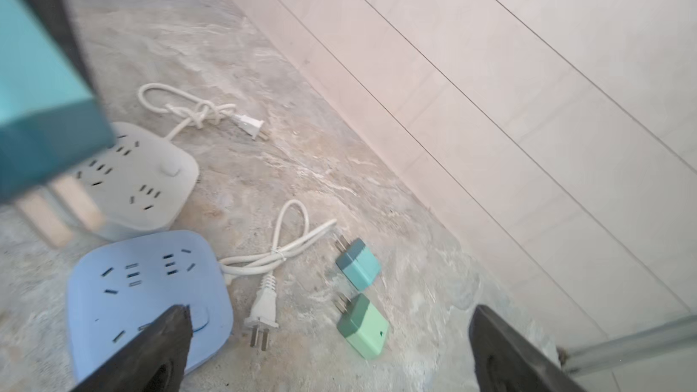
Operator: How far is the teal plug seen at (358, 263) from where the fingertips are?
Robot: About 266 mm.
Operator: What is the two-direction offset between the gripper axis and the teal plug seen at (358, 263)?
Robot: 47 mm right; 174 mm down.
